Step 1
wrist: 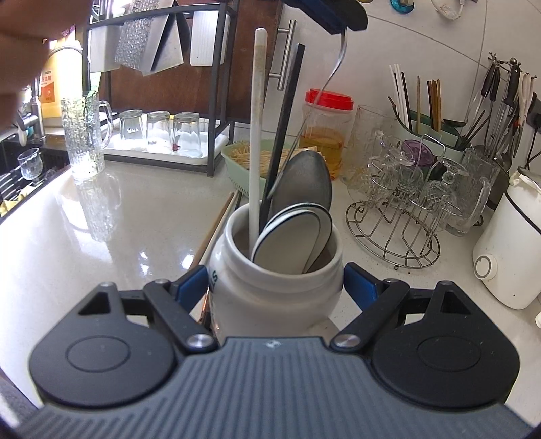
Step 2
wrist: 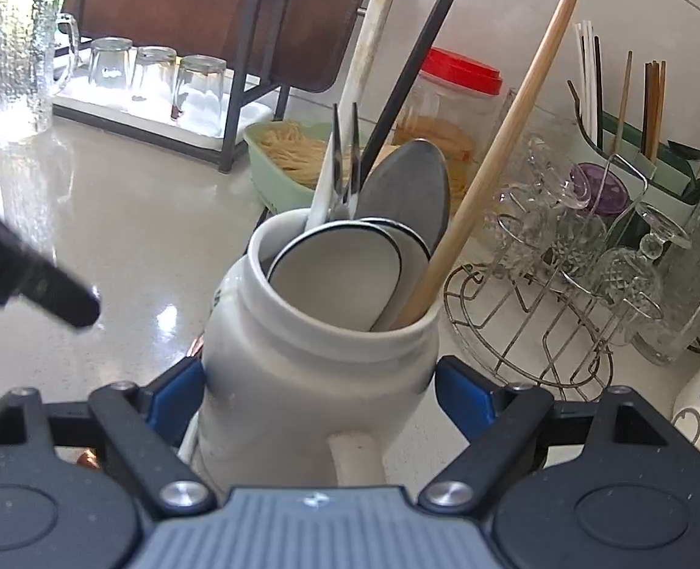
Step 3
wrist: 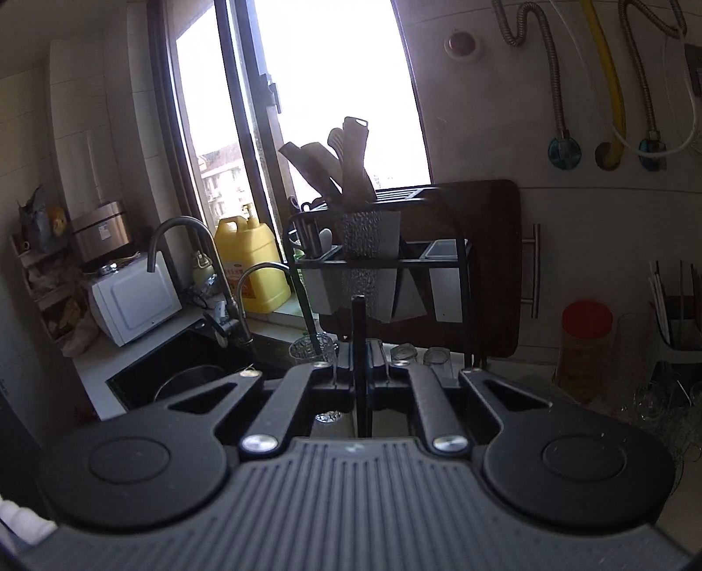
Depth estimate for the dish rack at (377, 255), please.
45.1 centimetres
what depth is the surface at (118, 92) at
100.7 centimetres
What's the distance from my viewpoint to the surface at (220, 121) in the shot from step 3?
93.3 centimetres
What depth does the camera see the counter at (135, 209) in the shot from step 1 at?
32.7 centimetres
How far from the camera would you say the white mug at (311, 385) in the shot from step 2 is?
10.7 centimetres
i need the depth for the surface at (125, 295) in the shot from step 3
93.1 centimetres
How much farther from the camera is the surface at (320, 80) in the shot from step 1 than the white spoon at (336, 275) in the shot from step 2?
34.8 centimetres
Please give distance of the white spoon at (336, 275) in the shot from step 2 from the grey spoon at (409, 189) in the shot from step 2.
3.4 centimetres
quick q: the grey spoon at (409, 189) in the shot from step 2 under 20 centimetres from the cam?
yes
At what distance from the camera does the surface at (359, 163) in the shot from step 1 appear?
46.9 centimetres
